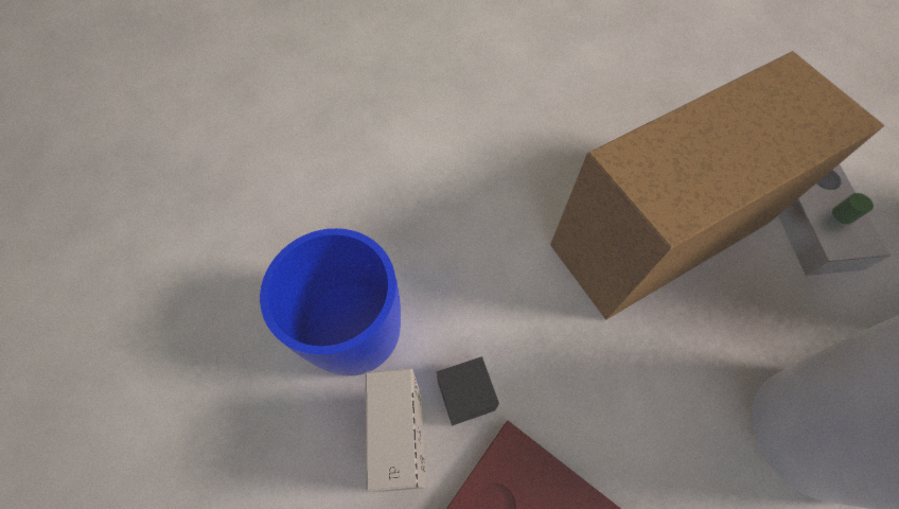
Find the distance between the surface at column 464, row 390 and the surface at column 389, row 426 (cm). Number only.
5.9
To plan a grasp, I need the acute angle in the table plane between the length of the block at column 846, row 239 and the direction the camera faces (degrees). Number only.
5
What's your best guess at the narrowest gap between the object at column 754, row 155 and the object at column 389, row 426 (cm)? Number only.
11.8
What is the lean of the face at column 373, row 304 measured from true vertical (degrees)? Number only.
90
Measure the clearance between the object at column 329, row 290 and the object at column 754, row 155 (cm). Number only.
10.3
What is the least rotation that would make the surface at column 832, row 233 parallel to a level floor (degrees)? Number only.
0
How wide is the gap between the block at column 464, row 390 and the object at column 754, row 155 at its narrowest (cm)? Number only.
8.1
